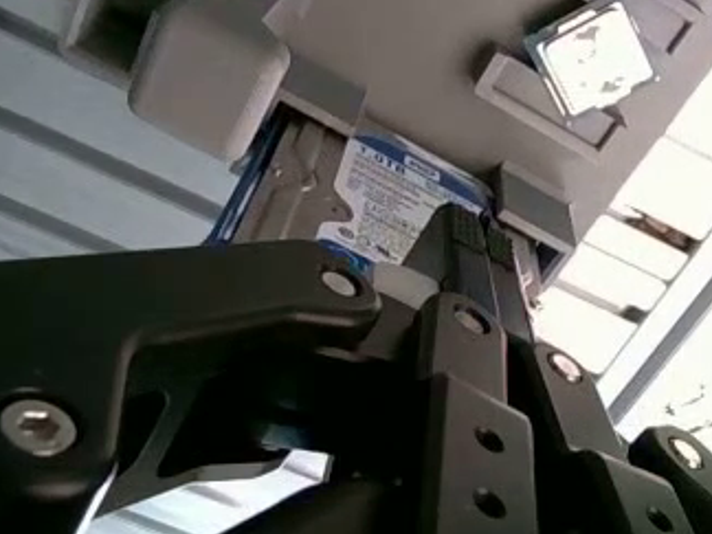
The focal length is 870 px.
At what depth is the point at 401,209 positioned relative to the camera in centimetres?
29.1

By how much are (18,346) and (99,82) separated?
0.299m

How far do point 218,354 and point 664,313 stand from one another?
1.057ft

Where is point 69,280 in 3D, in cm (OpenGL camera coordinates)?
(-2.9, -0.1, -9.1)

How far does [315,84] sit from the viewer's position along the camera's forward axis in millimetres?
320

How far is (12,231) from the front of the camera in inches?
15.66

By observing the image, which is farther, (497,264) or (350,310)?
(497,264)

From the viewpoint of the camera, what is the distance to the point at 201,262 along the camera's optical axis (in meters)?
0.105

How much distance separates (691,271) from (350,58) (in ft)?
0.564

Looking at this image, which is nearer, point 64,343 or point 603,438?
point 64,343

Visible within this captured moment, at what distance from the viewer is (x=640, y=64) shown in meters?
0.311

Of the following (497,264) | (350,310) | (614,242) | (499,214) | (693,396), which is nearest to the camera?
(350,310)

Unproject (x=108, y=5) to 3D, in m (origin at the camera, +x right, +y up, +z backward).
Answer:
(-0.087, 0.092, -0.319)

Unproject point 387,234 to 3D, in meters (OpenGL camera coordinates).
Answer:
(0.010, 0.010, -0.274)

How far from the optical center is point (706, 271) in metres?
0.369

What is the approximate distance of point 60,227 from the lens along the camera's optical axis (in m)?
0.395

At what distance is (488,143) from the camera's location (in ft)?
1.133

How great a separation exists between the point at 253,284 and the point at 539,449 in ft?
0.141

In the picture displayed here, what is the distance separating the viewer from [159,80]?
0.660 feet

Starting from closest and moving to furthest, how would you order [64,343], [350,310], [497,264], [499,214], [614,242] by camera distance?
[64,343] → [350,310] → [497,264] → [499,214] → [614,242]

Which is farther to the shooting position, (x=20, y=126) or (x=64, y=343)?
(x=20, y=126)

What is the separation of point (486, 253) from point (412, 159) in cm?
17.2

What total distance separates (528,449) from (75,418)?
49 millimetres
